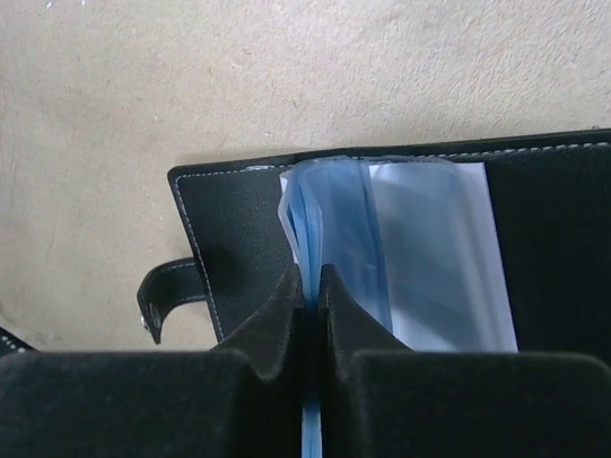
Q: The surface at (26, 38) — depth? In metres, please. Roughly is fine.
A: 0.19 metres.
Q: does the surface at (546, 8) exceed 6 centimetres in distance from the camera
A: yes
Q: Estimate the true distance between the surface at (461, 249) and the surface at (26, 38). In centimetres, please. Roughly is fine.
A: 20 centimetres
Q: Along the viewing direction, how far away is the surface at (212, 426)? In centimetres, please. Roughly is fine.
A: The depth is 3 centimetres.
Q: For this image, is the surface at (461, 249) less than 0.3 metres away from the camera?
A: yes
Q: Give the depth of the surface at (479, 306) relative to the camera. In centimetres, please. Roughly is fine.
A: Approximately 14 centimetres.
